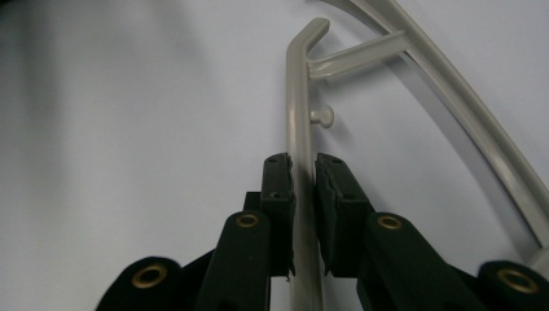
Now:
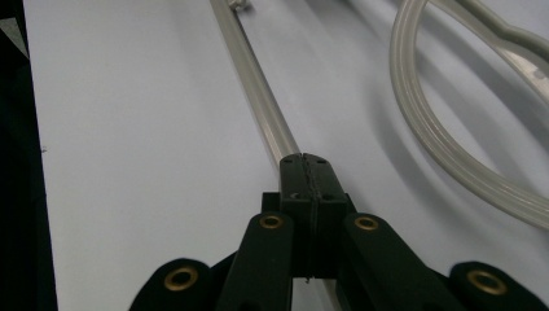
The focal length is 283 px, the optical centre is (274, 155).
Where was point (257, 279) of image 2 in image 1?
on the gripper
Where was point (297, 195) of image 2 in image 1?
on the gripper
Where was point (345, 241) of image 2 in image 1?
on the gripper
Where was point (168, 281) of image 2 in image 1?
on the gripper
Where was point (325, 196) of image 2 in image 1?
on the gripper
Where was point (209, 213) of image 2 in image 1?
out of view
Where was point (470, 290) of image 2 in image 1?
on the gripper
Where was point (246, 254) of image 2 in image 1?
on the gripper
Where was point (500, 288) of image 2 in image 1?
on the gripper
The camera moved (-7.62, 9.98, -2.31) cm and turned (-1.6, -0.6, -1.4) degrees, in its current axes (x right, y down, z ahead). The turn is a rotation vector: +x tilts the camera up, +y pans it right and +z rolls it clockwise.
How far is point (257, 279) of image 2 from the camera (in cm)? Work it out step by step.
Same point in image 1: it moves with the camera, so can't triangulate
Estimated depth: about 5.2 cm
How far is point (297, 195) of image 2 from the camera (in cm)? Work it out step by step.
Same point in image 1: it moves with the camera, so can't triangulate
Estimated depth: about 7.7 cm
